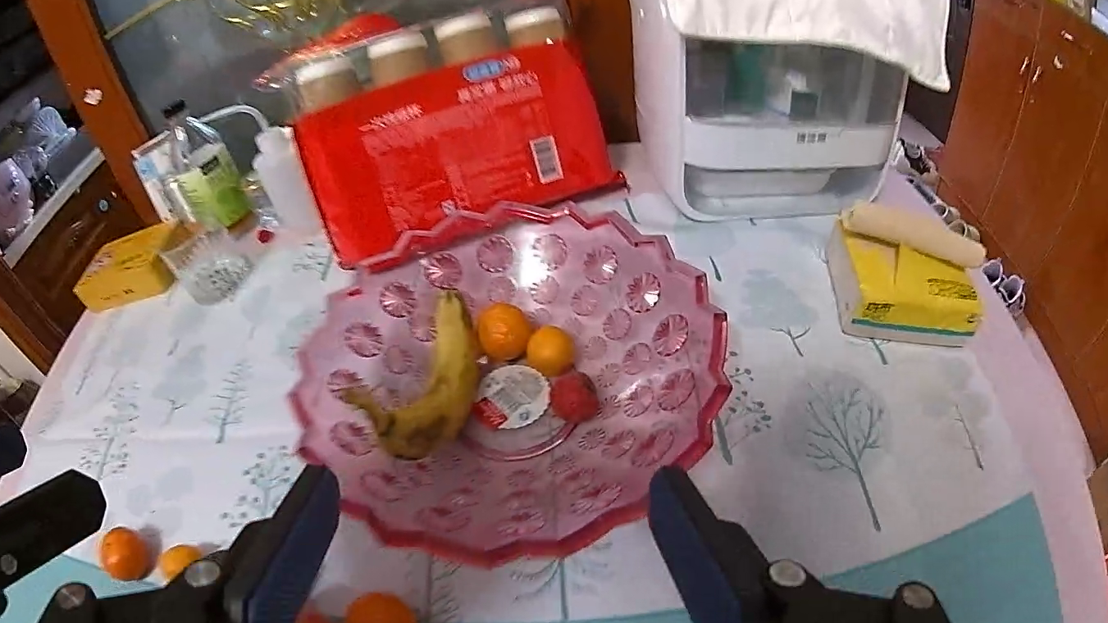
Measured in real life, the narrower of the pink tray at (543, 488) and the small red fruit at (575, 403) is the small red fruit.
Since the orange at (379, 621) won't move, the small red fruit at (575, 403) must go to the left in the image to meet it.
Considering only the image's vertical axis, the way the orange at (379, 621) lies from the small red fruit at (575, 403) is down.
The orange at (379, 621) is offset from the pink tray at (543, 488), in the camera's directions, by 8.9cm left, 6.0cm down and 5.6cm back.
